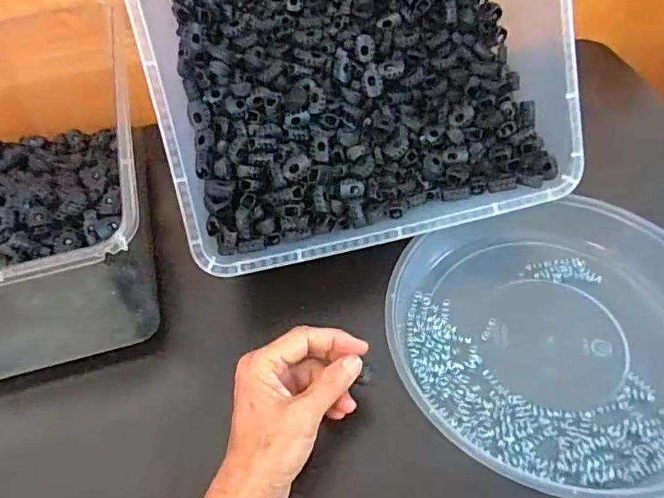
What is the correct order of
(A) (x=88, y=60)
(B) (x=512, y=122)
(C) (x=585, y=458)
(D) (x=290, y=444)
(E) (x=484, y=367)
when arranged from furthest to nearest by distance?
(A) (x=88, y=60), (B) (x=512, y=122), (E) (x=484, y=367), (C) (x=585, y=458), (D) (x=290, y=444)

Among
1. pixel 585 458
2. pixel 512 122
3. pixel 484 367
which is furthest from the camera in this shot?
pixel 512 122

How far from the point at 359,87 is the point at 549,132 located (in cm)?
15.6

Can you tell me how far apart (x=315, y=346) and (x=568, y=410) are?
0.179 m

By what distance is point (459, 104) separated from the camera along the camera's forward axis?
45.4 centimetres

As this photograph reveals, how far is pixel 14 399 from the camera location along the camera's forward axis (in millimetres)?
428

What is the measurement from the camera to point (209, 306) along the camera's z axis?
50.0 centimetres

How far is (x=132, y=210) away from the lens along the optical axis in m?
0.317

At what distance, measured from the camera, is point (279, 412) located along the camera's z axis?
324 millimetres

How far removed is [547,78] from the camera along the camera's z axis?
1.363ft

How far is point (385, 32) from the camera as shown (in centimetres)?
45.6

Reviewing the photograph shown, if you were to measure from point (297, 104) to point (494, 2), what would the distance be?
17.8 cm

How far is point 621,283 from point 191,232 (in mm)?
329

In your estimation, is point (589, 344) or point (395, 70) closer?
point (589, 344)

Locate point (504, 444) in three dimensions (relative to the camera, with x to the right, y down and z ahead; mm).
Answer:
(113, 128, 363)

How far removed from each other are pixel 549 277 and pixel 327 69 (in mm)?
248

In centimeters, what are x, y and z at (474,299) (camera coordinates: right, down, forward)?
(11.3, 3.9, 43.4)

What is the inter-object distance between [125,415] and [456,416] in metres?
0.279

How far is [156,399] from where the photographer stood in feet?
1.578

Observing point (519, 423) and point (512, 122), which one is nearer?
point (519, 423)

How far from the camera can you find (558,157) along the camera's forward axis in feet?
1.385

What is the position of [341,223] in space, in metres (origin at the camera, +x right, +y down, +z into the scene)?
(0.007, -0.020, 0.418)

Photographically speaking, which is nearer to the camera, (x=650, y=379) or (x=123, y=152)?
(x=123, y=152)
